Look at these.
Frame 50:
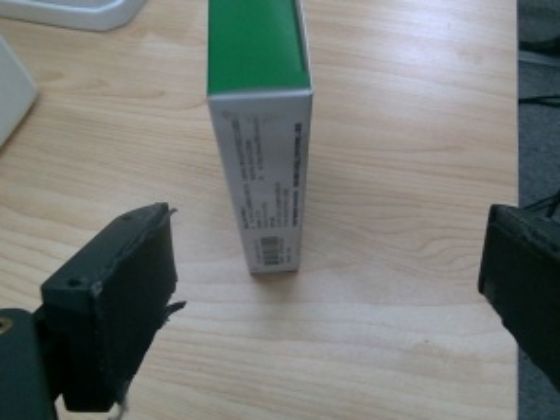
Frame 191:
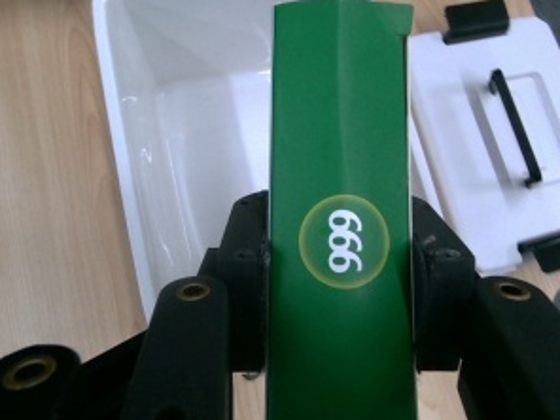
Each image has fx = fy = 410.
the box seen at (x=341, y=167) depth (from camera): 8.3 centimeters.
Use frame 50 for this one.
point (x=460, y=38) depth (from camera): 31.2 centimeters.
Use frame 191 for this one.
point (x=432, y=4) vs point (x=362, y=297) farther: Point (x=432, y=4).
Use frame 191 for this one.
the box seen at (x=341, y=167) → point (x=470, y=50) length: 37.4 centimeters.
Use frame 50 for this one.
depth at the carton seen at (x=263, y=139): 12.5 centimeters.
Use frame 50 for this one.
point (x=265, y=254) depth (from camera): 20.7 centimeters.
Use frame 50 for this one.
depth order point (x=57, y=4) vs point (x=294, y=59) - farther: Point (x=57, y=4).
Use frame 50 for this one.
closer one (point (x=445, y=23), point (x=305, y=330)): Point (x=305, y=330).
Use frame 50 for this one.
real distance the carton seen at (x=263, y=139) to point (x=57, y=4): 29.9 centimeters.
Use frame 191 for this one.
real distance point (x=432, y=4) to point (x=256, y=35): 21.3 centimeters.
